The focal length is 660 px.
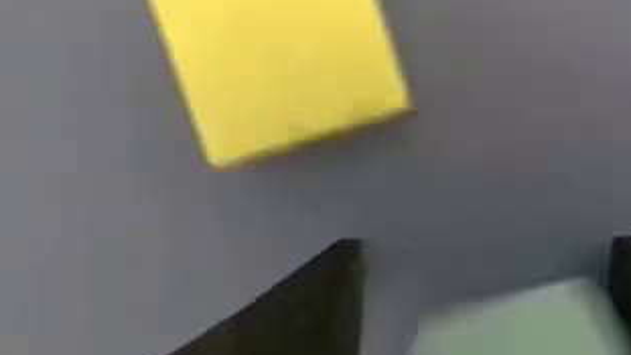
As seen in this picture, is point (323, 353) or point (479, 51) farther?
point (479, 51)

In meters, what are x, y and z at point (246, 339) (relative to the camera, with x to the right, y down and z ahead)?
(-0.007, 0.017, 0.071)

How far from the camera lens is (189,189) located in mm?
115

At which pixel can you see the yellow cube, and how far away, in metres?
[276,29], 0.092 metres

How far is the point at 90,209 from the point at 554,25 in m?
0.084

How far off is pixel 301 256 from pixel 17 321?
0.173 feet

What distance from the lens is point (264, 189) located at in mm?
113

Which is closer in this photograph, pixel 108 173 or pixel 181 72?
pixel 181 72

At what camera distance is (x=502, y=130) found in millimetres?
104

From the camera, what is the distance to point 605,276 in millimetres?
106

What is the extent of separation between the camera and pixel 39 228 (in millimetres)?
122

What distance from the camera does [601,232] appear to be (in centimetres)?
10.5

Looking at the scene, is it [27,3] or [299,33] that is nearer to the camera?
[299,33]

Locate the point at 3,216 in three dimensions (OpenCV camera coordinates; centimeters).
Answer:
(-5.3, 0.6, 12.2)

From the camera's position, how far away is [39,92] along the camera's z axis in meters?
0.116

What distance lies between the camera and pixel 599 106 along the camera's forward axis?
0.329ft

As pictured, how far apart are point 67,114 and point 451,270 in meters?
0.069
